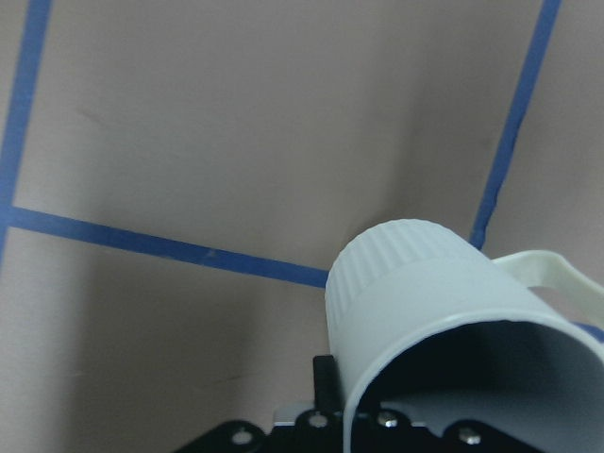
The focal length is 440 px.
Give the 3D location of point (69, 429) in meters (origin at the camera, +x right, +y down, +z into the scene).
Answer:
(-0.121, 0.104, 0.222)

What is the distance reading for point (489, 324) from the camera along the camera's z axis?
0.188 meters

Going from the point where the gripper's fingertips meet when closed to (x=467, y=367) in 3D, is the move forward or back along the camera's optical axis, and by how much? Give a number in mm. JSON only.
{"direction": "forward", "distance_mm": 27}

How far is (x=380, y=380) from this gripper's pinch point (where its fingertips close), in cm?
4.9

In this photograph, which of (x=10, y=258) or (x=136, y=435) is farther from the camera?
(x=136, y=435)

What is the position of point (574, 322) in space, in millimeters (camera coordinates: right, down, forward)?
(152, 55, 247)

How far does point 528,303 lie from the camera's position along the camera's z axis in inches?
5.44

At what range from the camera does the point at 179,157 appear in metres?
0.209

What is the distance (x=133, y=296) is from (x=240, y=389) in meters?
0.073

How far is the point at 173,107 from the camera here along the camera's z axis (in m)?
0.205

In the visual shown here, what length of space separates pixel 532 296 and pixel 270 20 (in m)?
0.163

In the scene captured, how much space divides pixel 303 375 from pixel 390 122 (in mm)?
140

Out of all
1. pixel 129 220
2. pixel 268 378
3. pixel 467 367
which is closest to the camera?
pixel 467 367

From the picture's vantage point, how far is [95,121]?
20.2 cm

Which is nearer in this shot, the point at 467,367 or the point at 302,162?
the point at 467,367

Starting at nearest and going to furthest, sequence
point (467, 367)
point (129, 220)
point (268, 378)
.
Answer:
1. point (467, 367)
2. point (129, 220)
3. point (268, 378)

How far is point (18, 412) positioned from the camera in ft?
0.712

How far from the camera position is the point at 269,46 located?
206 mm

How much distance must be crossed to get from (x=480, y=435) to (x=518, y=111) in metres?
0.179

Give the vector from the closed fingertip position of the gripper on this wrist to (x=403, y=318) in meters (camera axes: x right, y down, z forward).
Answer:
(0.016, -0.032, -0.036)

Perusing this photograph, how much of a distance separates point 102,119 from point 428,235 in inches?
6.13

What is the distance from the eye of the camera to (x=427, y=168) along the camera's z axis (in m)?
0.225

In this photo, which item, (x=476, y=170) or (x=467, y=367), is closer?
(x=467, y=367)

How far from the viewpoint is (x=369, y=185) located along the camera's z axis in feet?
0.731

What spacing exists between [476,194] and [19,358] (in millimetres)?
245

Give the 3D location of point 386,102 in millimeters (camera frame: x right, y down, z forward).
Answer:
(40, -61, 217)

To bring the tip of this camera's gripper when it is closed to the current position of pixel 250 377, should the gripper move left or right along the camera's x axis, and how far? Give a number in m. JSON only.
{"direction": "left", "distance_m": 0.041}
